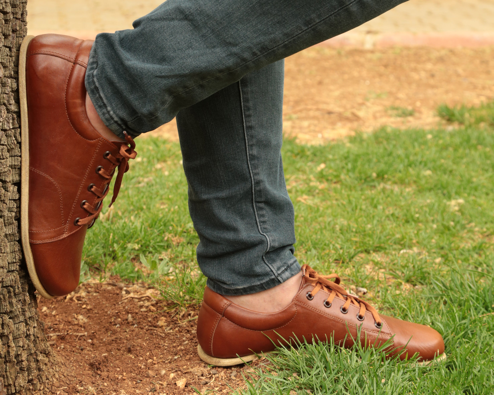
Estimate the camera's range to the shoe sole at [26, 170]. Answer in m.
0.776 m

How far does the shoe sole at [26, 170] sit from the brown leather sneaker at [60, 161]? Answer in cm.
3.8 cm

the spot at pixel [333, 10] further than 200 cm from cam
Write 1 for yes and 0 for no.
0

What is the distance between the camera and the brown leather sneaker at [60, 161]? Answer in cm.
78.1 cm

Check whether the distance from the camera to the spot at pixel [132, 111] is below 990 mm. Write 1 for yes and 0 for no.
1

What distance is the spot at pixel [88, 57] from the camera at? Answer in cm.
76.7 cm

